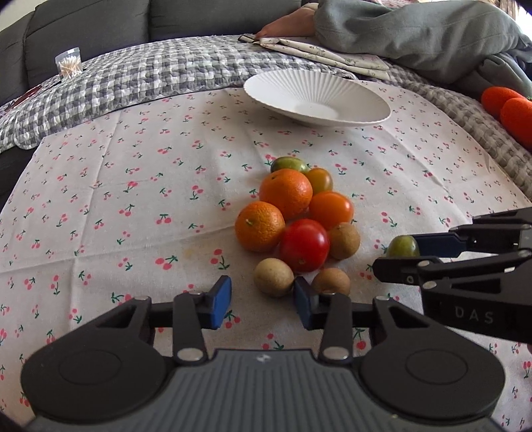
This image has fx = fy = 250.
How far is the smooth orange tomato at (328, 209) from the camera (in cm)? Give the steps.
True span ≈ 3.8 cm
Endpoints: (310, 200), (351, 221)
Span in the image = sqrt((351 - 310)^2 + (221 - 200)^2) = 46 px
Depth = focal length * true span / span in the image = 250 * 3.8 / 46 = 20.7 cm
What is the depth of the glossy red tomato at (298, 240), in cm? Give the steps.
True span ≈ 3.6 cm
Endpoints: (285, 228), (324, 263)
Span in the image = sqrt((324 - 285)^2 + (263 - 228)^2) = 52 px
Depth = focal length * true span / span in the image = 250 * 3.6 / 52 = 17.3 cm
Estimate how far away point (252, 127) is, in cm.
30.9
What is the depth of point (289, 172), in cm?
19.7
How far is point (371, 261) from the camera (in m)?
0.185
